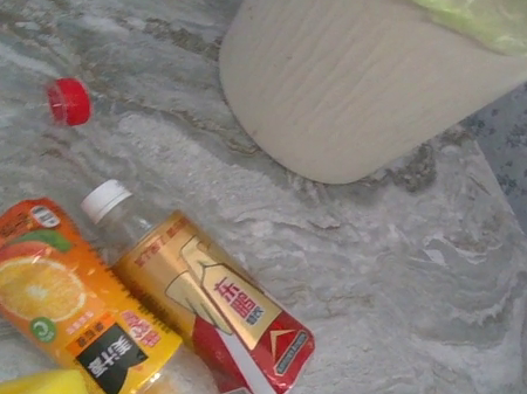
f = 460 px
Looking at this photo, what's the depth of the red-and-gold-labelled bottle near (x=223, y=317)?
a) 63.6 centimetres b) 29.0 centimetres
b
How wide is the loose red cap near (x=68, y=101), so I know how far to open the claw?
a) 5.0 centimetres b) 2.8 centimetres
b
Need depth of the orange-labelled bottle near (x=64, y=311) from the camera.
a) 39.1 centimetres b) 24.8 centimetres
b
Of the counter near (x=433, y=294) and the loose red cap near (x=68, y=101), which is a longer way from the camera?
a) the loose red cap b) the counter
b
